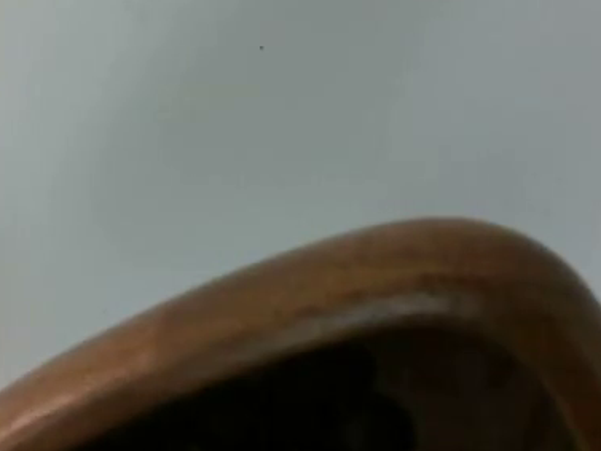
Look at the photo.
Depth of the surface at (282, 102) from the viewer in millimetres? Leave out the unit. 375
Find the depth of the surface at (305, 58). (in millimetres) Leave out the unit. 377
How far would I have to move to get from the surface at (345, 222) to the surface at (182, 74) in a straight line in millimetres? Leave out the unit. 84
Give me the range from the camera to the surface at (274, 198). (in millimetres) Leave out the unit. 371
If I'm looking through this camera, how far away is the surface at (345, 222) in millimetres? Leave out the unit. 372
How much is the distance from the surface at (282, 102) to the surface at (217, 10) in millimetres? Leave out the unit. 43
If you stretched a string from the surface at (8, 184) straight to the surface at (305, 58), how long would it be in millimetres? Leave out the unit. 122
So how far away from us is the surface at (217, 10) in this picture in millimetres? Leave out the unit. 375
